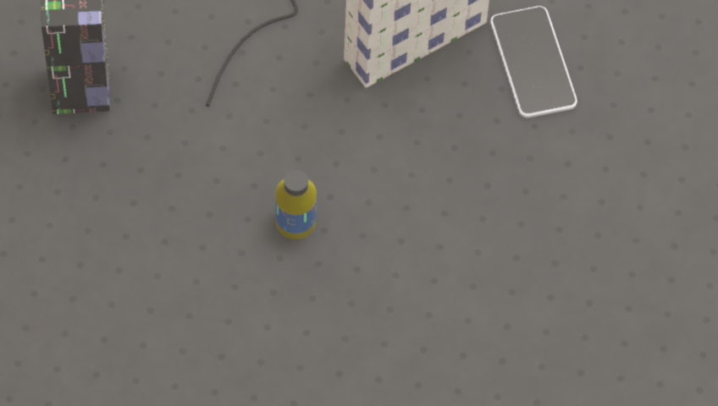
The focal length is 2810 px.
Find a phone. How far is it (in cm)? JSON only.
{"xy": [533, 62], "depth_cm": 364.5}
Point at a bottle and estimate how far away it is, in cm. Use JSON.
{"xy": [295, 205], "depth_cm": 345.1}
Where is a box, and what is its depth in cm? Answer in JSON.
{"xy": [75, 55], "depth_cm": 347.9}
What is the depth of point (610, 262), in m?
3.513
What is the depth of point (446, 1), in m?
3.569
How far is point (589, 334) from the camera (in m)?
3.463
